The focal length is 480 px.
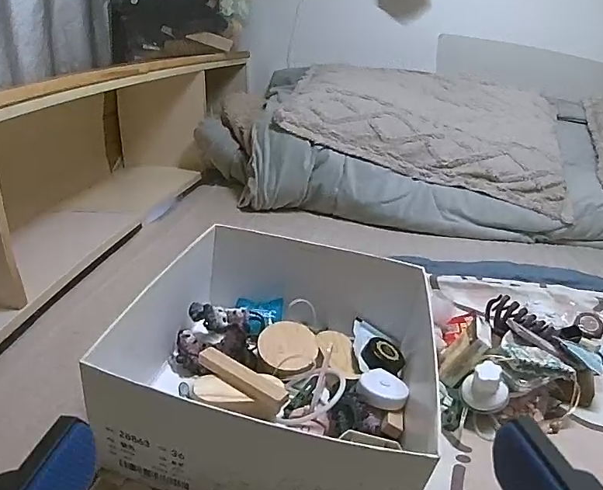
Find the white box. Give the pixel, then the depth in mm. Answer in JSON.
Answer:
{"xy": [263, 464], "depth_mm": 302}

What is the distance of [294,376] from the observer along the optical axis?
19.03 inches

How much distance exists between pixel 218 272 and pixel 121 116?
2.477 feet

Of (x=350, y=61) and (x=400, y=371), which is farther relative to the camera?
(x=350, y=61)

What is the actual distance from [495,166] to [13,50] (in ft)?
3.430

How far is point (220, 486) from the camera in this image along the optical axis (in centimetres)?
32.2

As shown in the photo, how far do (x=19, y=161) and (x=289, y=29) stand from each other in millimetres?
867

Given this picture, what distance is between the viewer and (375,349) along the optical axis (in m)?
0.510

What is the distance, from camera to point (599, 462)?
0.380 m

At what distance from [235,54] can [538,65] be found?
0.871 m

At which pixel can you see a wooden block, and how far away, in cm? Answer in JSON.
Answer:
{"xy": [240, 374], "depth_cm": 42.2}

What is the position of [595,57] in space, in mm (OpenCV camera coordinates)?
(876, -580, 1154)

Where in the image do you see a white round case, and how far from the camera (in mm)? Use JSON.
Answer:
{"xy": [382, 389], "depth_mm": 436}

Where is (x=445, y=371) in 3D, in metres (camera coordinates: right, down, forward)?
(0.164, 0.141, 0.509)

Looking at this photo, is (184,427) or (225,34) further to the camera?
(225,34)

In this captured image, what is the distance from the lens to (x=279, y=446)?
29.2 cm

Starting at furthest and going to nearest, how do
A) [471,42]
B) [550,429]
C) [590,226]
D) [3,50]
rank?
[471,42] → [590,226] → [3,50] → [550,429]

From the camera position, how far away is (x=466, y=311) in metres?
0.648

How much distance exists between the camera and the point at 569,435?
1.384ft

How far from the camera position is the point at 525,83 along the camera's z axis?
1.232m
